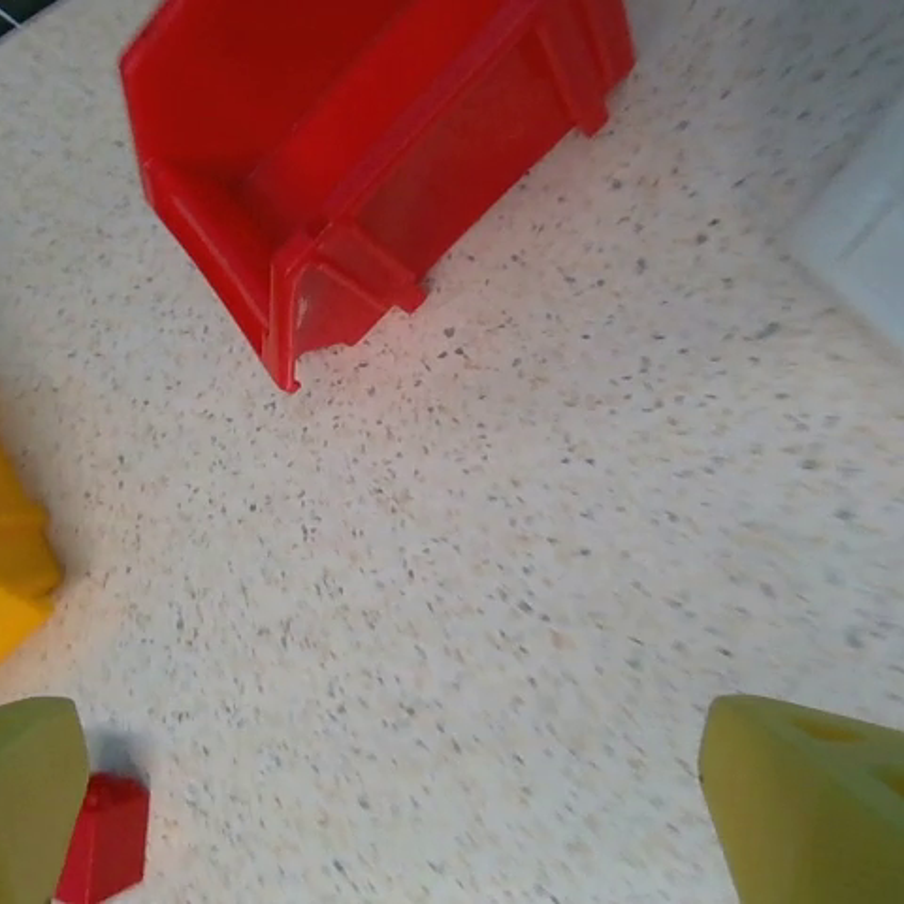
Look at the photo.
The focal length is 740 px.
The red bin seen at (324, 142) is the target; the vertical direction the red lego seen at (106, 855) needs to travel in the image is up.
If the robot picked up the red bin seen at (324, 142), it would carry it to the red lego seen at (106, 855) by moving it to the left in the frame.
